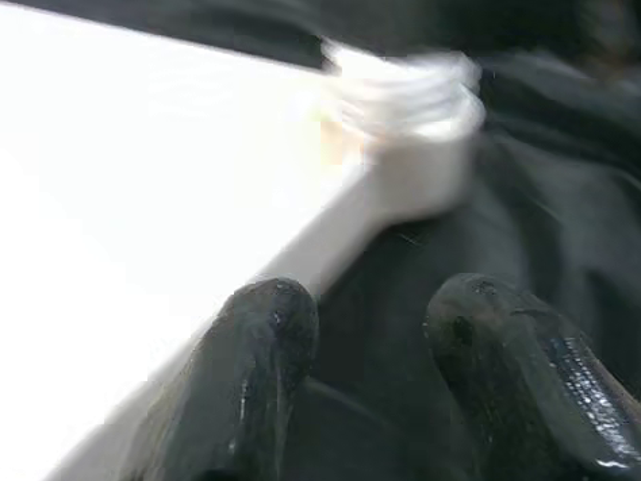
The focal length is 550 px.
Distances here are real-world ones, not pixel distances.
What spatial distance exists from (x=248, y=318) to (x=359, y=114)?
119 millimetres

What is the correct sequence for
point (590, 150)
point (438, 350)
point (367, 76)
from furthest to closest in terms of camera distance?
point (590, 150)
point (367, 76)
point (438, 350)

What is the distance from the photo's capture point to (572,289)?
0.608 feet

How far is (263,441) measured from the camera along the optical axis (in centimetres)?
6.0

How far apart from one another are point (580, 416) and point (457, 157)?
5.64 inches

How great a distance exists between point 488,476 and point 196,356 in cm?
4.2

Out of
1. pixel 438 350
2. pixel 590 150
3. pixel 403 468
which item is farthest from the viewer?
pixel 590 150

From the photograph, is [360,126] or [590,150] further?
[590,150]

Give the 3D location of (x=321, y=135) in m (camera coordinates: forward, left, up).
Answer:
(0.201, 0.000, 0.038)

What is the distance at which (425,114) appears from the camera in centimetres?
17.7

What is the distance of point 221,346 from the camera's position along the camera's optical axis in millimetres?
70

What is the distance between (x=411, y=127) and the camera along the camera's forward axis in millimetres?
179

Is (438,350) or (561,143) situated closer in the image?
(438,350)

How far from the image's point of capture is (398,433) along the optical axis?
131mm

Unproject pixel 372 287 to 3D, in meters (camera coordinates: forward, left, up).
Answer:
(0.169, -0.016, -0.014)

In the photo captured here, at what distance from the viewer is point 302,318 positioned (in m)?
0.092

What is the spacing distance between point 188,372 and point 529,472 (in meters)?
0.043

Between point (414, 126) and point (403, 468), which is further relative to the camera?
point (414, 126)

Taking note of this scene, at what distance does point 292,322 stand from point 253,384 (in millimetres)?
24

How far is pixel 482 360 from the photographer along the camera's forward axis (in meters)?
0.075

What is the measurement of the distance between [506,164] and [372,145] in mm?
71

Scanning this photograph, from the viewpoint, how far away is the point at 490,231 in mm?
196

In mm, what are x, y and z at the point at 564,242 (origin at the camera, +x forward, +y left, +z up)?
(198, -88, -1)
